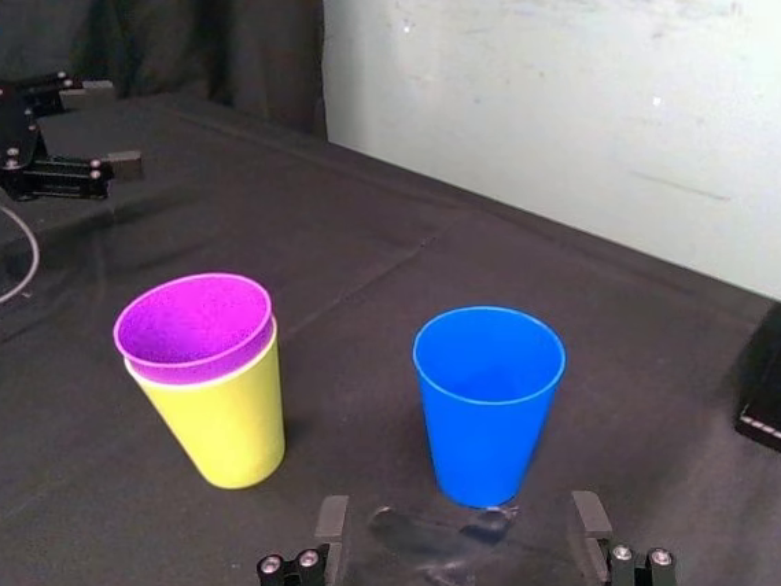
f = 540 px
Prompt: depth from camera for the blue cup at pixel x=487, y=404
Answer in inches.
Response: 8 in

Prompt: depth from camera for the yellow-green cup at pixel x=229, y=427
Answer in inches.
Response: 9 in

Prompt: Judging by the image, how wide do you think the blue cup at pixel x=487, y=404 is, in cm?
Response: 6 cm

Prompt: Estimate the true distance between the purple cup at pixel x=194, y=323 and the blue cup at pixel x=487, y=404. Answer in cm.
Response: 15 cm

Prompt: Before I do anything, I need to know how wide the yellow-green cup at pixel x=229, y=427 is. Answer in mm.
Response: 59 mm

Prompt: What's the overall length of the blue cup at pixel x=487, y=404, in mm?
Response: 94 mm

